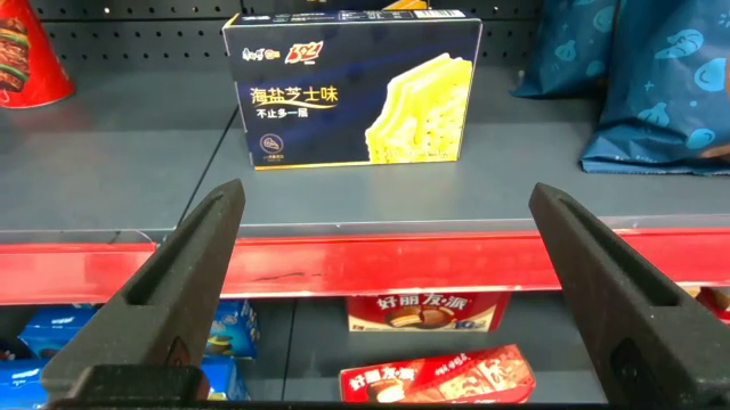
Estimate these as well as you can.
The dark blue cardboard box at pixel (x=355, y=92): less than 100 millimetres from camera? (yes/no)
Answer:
No
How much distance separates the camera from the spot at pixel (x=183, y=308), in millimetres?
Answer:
80 millimetres
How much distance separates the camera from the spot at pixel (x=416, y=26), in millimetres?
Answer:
263 millimetres
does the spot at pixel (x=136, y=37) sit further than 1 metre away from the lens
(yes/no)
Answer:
No
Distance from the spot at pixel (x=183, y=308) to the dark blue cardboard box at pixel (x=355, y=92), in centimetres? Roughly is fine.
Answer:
23 centimetres
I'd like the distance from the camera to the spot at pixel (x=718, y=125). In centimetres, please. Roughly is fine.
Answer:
26 centimetres
